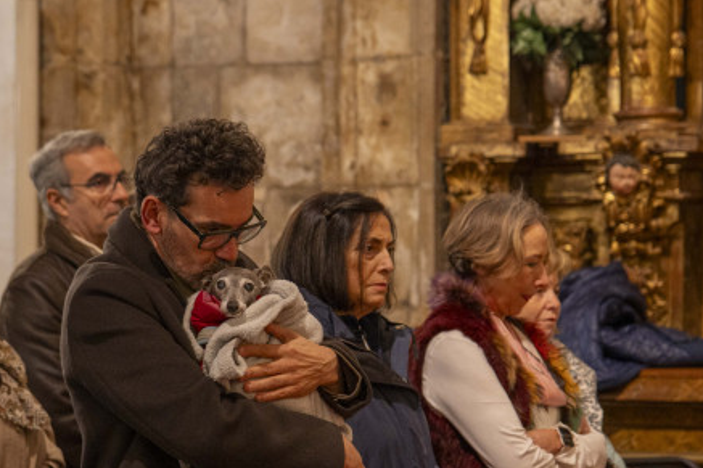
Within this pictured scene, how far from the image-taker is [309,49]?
6.86 m

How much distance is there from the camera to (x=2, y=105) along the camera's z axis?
705 centimetres

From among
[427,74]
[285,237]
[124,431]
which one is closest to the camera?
[124,431]

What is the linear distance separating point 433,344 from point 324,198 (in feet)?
1.56

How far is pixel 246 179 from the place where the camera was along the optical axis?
9.45 ft

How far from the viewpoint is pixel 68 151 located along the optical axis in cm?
451

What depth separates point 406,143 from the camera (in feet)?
21.9

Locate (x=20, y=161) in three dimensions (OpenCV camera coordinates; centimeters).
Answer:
(-131, -29, 694)

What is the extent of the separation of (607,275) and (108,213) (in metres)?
1.88

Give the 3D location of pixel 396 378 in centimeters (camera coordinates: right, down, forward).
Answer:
(9, 29, 351)

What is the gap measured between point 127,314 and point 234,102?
418 cm

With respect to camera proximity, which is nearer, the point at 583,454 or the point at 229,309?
the point at 229,309

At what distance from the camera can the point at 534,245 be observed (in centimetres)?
405

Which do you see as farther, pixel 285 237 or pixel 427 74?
pixel 427 74

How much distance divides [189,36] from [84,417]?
168 inches

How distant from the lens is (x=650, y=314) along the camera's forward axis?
6540 mm

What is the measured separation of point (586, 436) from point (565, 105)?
3.07 m

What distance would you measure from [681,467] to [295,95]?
2.72m

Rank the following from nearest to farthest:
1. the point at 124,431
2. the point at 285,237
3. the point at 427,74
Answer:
the point at 124,431 < the point at 285,237 < the point at 427,74

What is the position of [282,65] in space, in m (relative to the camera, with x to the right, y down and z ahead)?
(-0.27, -0.66, 6.88)

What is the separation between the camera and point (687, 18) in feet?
22.4

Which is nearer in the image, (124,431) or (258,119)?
(124,431)

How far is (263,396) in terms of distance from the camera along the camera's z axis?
2.86 m
